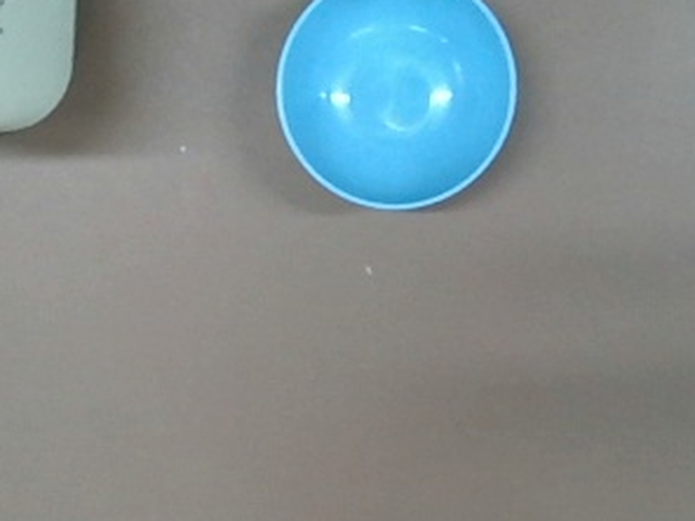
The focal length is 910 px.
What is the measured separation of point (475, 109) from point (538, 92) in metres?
0.06

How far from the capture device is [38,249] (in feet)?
1.89

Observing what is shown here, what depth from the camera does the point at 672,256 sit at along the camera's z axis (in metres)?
0.58

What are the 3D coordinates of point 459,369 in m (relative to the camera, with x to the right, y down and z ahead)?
(0.071, 0.071, 0.586)

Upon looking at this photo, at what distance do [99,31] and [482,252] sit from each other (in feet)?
0.90

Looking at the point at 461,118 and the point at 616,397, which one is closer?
the point at 461,118

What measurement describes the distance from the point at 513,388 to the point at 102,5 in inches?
13.85

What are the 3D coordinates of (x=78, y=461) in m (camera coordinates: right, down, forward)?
(-0.177, 0.132, 0.591)

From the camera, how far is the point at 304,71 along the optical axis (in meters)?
0.54

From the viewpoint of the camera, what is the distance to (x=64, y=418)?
23.14 inches

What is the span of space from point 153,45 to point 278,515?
31.1cm

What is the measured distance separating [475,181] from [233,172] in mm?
151

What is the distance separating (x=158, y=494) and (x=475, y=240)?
0.27m

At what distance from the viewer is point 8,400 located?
586 millimetres

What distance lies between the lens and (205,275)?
57.9 centimetres

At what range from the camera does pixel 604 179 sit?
57.3cm

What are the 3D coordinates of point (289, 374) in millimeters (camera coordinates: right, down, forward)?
(-37, 74, 586)

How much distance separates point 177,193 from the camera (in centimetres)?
57.3

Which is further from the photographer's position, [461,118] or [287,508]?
[287,508]

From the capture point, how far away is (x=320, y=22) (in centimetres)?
53.2
